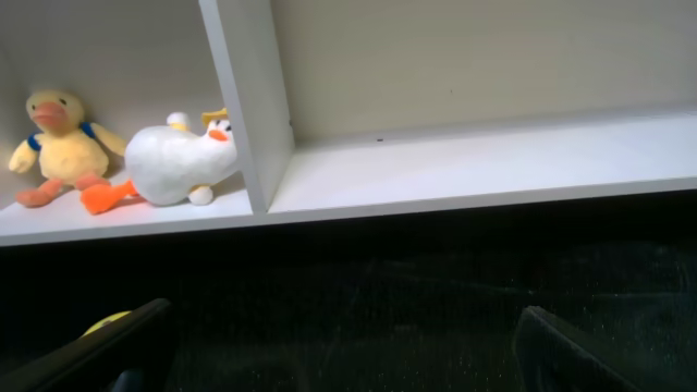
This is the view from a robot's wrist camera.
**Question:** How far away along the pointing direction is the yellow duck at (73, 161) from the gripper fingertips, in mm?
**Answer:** 292 mm in the pointing direction.

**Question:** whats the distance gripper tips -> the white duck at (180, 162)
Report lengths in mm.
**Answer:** The white duck at (180, 162) is 272 mm away.

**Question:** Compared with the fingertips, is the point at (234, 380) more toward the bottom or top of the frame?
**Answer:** The point at (234, 380) is closer to the bottom edge than the fingertips.

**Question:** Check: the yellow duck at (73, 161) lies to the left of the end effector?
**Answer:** Yes

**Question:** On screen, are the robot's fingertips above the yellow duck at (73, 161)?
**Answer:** No.

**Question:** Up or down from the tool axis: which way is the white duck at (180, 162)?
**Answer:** In the end effector's frame, the vertical direction toward the white duck at (180, 162) is down.

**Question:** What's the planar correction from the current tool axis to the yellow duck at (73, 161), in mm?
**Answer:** Move the gripper 314 mm left and 78 mm down.

